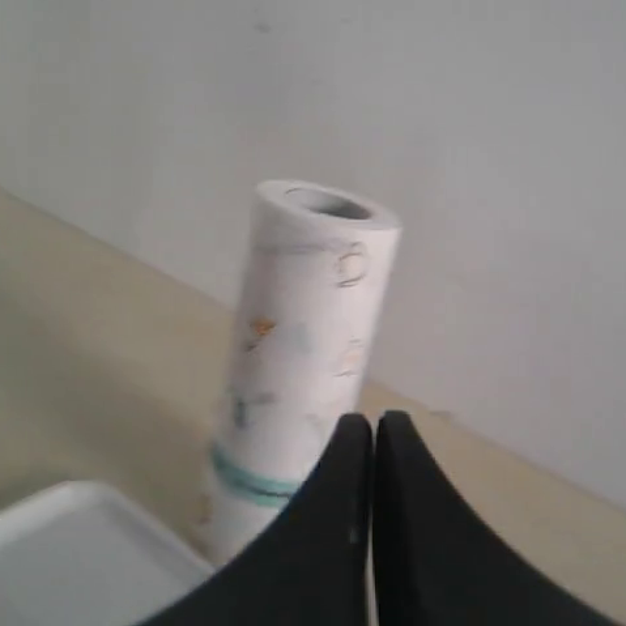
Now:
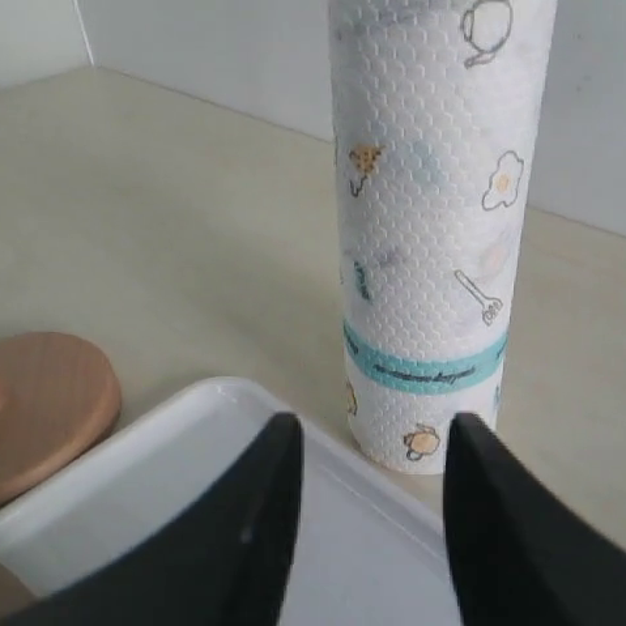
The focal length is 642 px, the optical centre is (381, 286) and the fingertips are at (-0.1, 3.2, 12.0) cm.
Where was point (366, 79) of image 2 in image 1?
[273, 280]
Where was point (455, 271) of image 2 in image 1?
[310, 414]
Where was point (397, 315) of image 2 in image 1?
[263, 442]
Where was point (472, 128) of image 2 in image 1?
[335, 323]
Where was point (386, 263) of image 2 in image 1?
[263, 401]
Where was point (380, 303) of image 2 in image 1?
[252, 431]
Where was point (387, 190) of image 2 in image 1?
[272, 351]
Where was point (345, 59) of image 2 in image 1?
[260, 265]
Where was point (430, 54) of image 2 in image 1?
[316, 275]
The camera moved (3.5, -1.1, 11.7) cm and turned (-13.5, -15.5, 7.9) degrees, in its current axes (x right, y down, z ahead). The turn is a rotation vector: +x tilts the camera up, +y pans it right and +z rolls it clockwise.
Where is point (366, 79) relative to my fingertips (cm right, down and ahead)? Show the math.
Same point in image 1: (273, 280)
Lens distortion: small
With the camera's turn undone = (273, 280) rotated by (13.5, 15.5, -7.9) degrees = (437, 129)
Disparity in x = 437 - 366 = 71 px
Pixels from centre = 437 - 381 = 56 px
Depth = (focal length × move right - pixels from centre × move ahead) / disparity = (642 × 3.5 - 56 × 11.7) / 71 = (2247 - 655.2) / 71 = 1591.8 / 71 = 22.4 cm
Right of the camera = (x - centre x) × depth / focal length = (366 - 381) × 22.4 / 642 = -0.5 cm
Down from the camera = (y - centre y) × depth / focal length = (79 - 286) × 22.4 / 642 = -7.2 cm
From the fingertips = (right, down, depth) - fingertips = (-0.5, -7.2, 22.4) - (-0.1, 3.2, 12.0) = (-0.4, -10.4, 10.4) cm
Between the fingers? no
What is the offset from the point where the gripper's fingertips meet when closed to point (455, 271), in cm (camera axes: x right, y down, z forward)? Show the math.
Same point in image 1: (310, 414)
Lens distortion: small
With the camera's turn undone = (310, 414) rotated by (13.5, 15.5, -7.9) degrees = (493, 257)
Disparity in x = 493 - 455 = 38 px
Pixels from centre = 493 - 381 = 112 px
Depth = (focal length × move right - pixels from centre × move ahead) / disparity = (642 × 3.5 - 112 × 11.7) / 38 = (2247 - 1310.4) / 38 = 936.6 / 38 = 24.6 cm
Right of the camera = (x - centre x) × depth / focal length = (455 - 381) × 24.6 / 642 = 2.8 cm
Down from the camera = (y - centre y) × depth / focal length = (271 - 286) × 24.6 / 642 = -0.6 cm
From the fingertips = (right, down, depth) - fingertips = (2.8, -0.6, 24.6) - (-0.1, 3.2, 12.0) = (2.9, -3.8, 12.6) cm
Between the fingers? no
